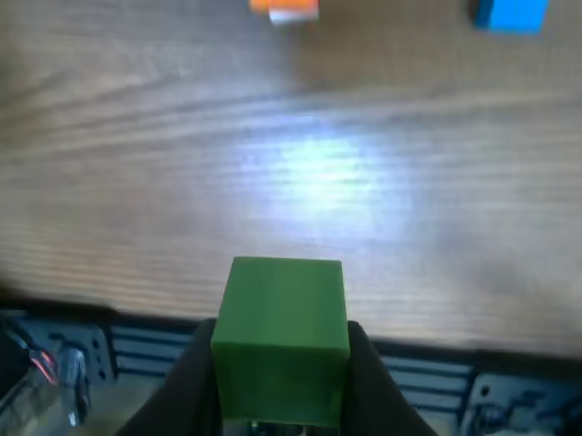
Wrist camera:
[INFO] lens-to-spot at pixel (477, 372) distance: 300 millimeters.
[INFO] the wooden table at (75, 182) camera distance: 307 millimeters.
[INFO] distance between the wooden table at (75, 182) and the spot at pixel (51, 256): 80 millimeters.
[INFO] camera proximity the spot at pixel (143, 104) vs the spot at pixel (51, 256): The spot at pixel (143, 104).
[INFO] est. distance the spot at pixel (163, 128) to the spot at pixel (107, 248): 120 millimeters.
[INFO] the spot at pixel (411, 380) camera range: 331 millimeters.
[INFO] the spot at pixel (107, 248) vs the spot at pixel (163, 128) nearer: The spot at pixel (163, 128).
